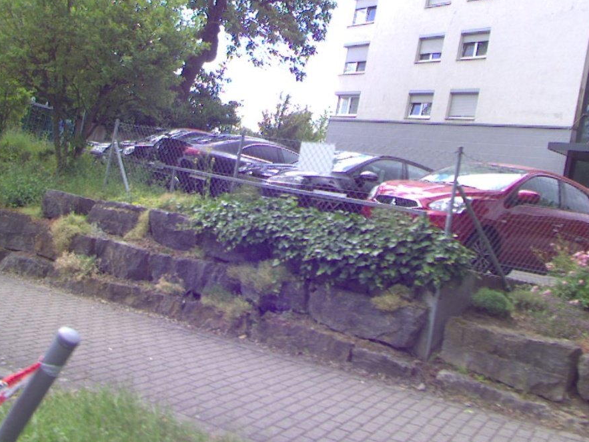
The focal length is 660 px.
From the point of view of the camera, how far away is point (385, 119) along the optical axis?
113ft

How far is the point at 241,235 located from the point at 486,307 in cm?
246

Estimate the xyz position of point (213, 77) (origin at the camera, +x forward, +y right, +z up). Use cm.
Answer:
(2722, -341, 579)

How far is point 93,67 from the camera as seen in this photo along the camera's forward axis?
1164 cm

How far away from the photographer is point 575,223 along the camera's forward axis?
337 inches

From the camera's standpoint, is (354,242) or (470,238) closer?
(354,242)

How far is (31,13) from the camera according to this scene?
10.3 metres

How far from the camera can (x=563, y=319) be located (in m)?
5.91

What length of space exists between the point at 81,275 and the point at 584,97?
943 inches

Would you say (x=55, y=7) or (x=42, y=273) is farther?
(x=55, y=7)

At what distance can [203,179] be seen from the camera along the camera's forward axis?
936 cm

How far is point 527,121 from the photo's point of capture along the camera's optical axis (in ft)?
91.4

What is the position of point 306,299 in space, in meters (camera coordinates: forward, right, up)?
(6.48, 0.11, -0.73)

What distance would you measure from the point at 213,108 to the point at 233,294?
1819 centimetres

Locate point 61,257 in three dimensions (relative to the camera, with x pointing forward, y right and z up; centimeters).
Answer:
(799, -288, -43)

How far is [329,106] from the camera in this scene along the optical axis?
44559mm

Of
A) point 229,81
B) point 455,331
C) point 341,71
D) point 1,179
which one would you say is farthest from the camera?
point 341,71

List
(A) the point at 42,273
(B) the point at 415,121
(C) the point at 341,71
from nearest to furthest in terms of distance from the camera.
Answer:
(A) the point at 42,273, (B) the point at 415,121, (C) the point at 341,71

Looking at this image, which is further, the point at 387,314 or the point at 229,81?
the point at 229,81

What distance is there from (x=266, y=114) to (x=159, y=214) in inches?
1316

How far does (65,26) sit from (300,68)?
16759 millimetres

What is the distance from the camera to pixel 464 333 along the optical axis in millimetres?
5765

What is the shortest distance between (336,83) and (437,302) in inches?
1301
